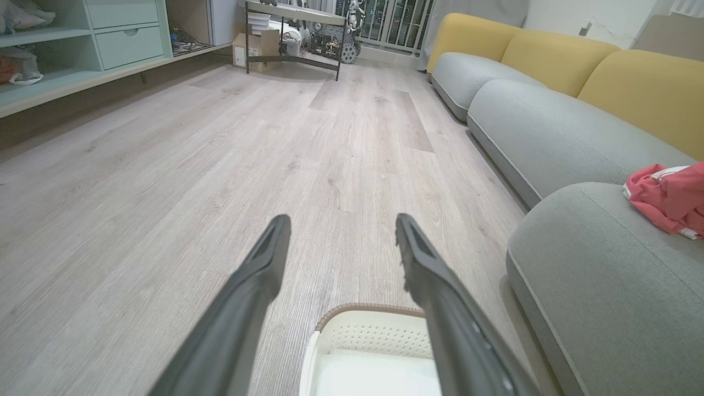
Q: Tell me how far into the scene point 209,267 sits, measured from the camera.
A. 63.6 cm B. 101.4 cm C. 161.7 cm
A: A
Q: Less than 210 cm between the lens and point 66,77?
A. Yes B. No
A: A
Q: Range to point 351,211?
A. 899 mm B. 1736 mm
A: A
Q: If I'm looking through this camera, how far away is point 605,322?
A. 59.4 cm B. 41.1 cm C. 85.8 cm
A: B
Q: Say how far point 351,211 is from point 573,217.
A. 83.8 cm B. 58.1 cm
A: B
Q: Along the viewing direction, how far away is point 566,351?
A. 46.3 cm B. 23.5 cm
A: A
